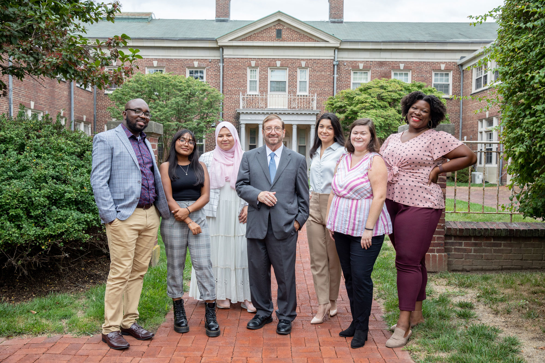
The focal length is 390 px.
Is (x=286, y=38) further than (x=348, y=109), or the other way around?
(x=286, y=38)

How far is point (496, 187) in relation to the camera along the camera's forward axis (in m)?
16.9

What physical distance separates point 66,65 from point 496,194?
14.1 metres

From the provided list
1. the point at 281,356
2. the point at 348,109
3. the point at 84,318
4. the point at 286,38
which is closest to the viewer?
the point at 281,356

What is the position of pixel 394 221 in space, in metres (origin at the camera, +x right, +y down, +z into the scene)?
(1.09, 0.36, 3.49)

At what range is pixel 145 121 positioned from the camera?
350 cm

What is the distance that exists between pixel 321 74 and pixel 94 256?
66.1 feet

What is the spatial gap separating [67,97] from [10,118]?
16.7 meters

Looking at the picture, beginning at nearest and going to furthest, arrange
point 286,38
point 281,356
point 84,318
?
point 281,356
point 84,318
point 286,38

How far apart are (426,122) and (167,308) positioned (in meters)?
3.19

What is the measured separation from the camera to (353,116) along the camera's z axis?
18844 millimetres

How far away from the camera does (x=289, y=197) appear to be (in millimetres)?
3664

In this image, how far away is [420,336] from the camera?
3531mm

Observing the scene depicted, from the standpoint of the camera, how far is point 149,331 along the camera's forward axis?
3.54 metres

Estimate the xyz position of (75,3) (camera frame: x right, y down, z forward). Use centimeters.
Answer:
(-230, -207, 455)

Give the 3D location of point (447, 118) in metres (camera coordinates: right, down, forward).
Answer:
(2.05, -0.73, 4.58)

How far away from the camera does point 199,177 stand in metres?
3.74

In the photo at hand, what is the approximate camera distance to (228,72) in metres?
23.6

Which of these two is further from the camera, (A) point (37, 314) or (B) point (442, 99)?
(B) point (442, 99)

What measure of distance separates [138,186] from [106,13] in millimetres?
3292

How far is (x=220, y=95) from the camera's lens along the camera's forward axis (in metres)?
20.8

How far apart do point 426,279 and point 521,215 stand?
5.24 metres
